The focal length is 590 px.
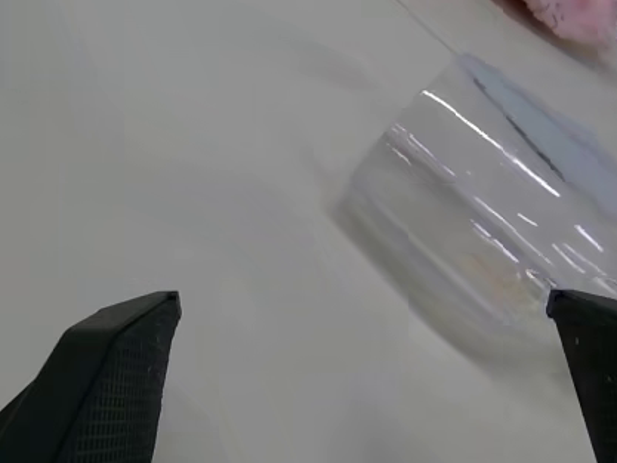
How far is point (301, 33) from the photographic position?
25.4 cm

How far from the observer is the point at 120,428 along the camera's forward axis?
0.238 feet

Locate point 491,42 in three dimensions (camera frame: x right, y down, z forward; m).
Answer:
(0.113, -0.117, 0.364)

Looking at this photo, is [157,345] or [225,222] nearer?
[157,345]

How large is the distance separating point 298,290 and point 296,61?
4.37 inches

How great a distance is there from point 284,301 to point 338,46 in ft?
0.471

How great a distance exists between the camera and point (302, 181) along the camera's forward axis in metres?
0.198

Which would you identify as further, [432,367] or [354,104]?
[354,104]

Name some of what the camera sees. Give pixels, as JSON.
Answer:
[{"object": "wine glass", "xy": [508, 234]}]

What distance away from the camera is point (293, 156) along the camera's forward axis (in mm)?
204

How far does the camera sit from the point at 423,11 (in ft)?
1.118

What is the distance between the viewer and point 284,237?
0.589 feet

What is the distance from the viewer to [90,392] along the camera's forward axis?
0.065 m

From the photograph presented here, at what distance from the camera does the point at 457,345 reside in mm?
187

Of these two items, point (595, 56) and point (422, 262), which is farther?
point (595, 56)

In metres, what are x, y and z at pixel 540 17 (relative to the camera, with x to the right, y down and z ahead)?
(0.156, -0.144, 0.396)

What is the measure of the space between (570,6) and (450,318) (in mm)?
301
